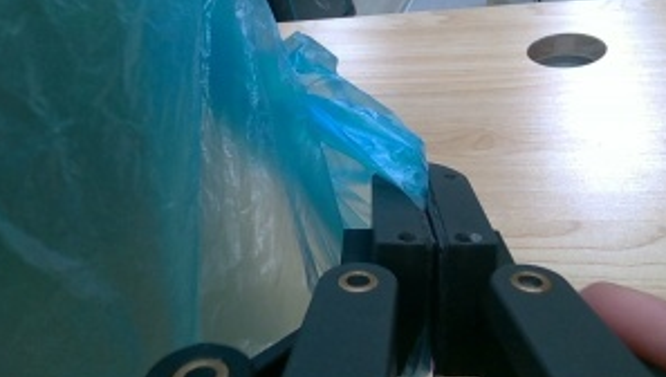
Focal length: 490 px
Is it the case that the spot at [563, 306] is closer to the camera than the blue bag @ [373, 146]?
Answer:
Yes
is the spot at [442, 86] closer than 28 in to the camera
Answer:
Yes
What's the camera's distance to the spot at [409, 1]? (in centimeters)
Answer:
Somewhere near 218.4 cm.
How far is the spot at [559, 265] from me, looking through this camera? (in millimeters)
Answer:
188 mm, roughly.
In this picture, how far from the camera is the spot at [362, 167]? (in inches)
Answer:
Close to 4.4 in.
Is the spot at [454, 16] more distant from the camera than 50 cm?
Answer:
No
